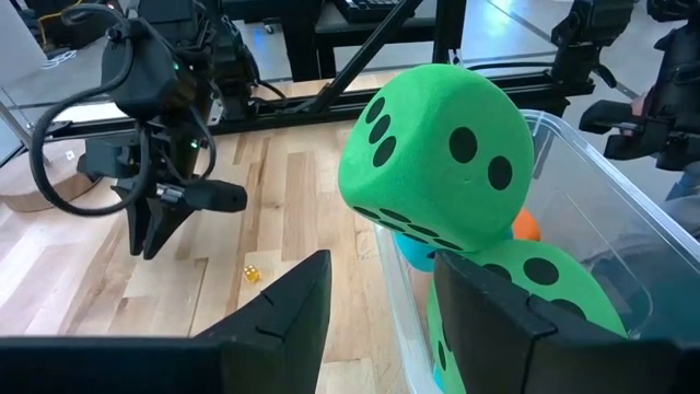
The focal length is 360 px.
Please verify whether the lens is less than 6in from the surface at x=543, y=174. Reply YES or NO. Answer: NO
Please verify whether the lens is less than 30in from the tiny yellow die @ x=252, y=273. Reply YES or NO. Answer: YES
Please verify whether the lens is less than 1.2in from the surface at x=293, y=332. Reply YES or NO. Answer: NO
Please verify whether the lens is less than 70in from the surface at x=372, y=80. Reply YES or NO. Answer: YES
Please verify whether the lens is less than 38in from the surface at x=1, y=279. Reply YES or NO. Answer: YES
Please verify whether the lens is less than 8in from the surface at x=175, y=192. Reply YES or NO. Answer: NO
